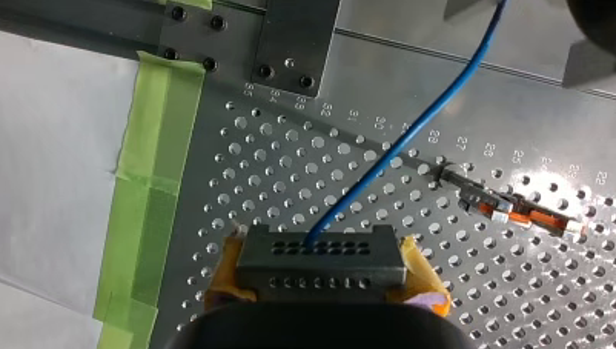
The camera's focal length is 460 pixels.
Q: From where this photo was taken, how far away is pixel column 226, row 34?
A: around 34.1 centimeters
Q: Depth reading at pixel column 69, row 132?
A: around 36.2 centimeters
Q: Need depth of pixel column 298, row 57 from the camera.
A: around 33.3 centimeters
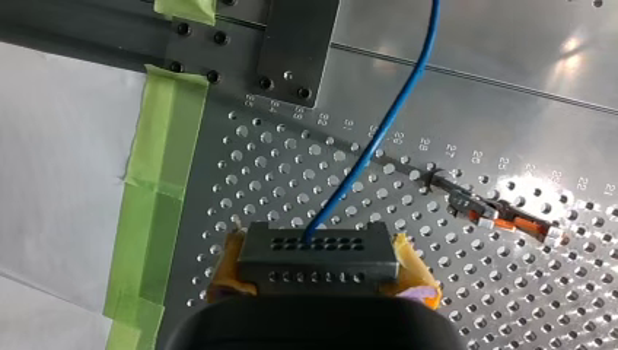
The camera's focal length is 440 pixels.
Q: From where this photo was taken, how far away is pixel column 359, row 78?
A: around 33.4 centimeters
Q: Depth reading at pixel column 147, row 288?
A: around 37.1 centimeters
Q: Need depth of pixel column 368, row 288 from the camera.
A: around 11.5 centimeters
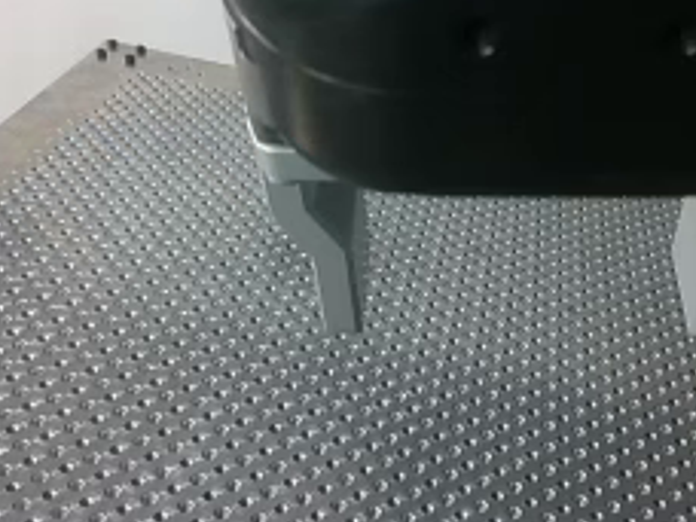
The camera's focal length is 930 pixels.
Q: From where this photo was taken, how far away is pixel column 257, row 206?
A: around 79.0 centimeters
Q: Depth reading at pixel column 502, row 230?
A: around 80.2 centimeters
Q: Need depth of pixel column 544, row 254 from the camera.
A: around 77.4 centimeters
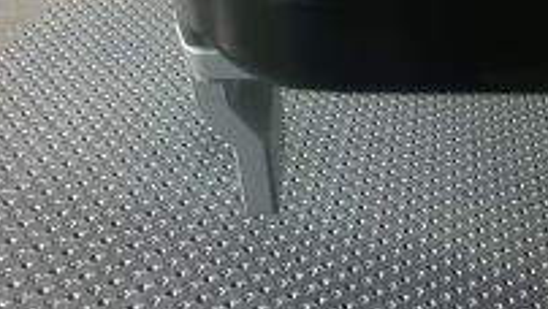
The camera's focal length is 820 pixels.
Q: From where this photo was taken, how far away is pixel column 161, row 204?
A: around 65.7 centimeters
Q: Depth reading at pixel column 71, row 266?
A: around 58.9 centimeters
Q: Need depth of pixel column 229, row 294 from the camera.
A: around 58.1 centimeters
